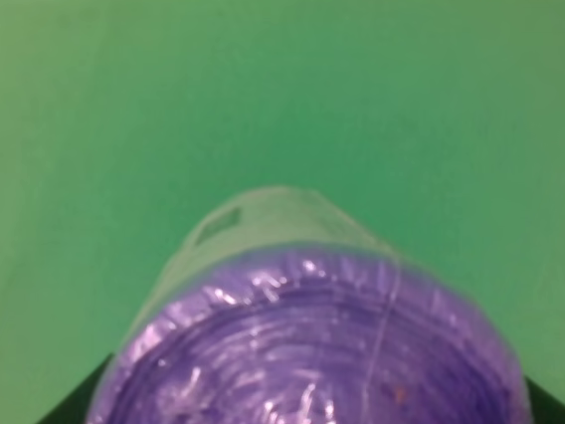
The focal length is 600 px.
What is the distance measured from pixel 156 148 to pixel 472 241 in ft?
0.407

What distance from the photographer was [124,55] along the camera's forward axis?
0.228m

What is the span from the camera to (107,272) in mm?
226

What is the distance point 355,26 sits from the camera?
22.8 cm

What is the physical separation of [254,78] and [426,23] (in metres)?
0.067

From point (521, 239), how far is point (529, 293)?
20 millimetres

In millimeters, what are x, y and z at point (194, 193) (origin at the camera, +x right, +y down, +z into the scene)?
(-33, -7, 227)

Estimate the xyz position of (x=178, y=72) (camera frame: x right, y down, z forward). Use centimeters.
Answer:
(-3.9, -5.3, 22.8)

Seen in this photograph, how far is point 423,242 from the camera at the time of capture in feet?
0.745

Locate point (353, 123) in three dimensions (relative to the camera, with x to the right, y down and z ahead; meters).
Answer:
(0.027, -0.033, 0.228)

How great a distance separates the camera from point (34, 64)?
0.228 meters

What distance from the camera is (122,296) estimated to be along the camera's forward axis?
0.742 ft

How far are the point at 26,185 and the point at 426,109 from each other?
153 mm

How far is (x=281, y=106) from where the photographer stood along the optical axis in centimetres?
22.8

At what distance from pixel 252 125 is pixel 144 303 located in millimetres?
78

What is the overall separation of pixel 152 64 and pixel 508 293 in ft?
0.521

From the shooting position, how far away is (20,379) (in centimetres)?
22.5

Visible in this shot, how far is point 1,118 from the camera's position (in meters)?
0.227
